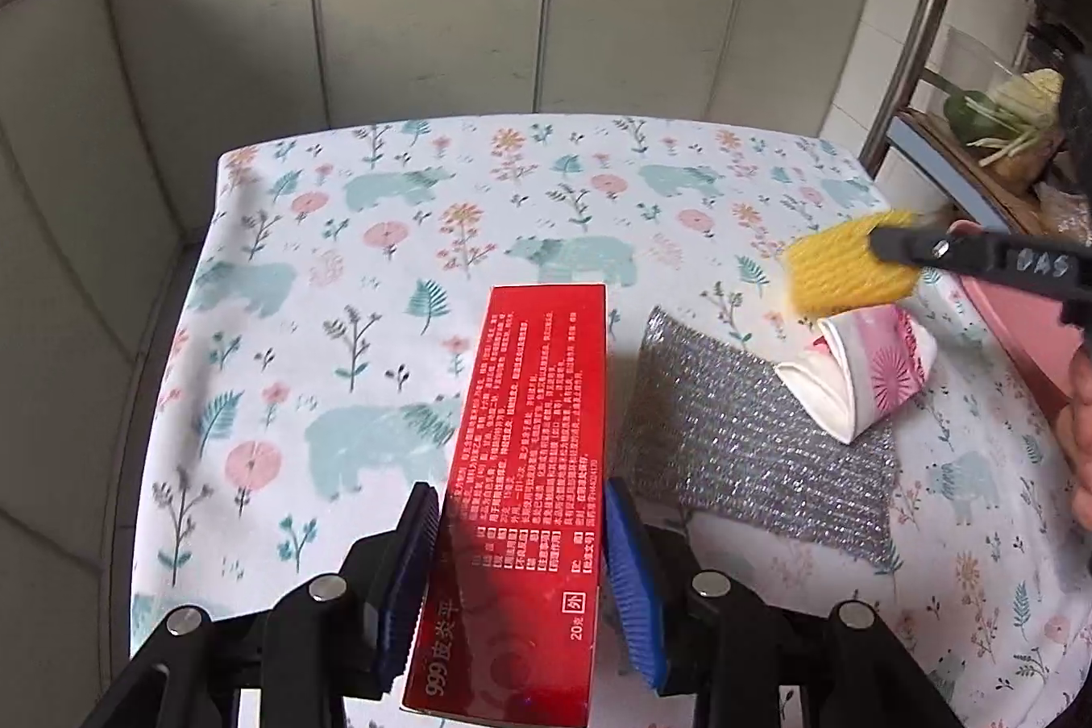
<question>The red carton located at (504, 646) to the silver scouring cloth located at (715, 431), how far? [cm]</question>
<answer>12.0 cm</answer>
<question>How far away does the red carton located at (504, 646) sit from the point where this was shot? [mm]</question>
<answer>96 mm</answer>
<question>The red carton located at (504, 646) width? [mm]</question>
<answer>38 mm</answer>
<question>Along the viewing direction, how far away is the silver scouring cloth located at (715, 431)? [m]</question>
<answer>0.180 m</answer>
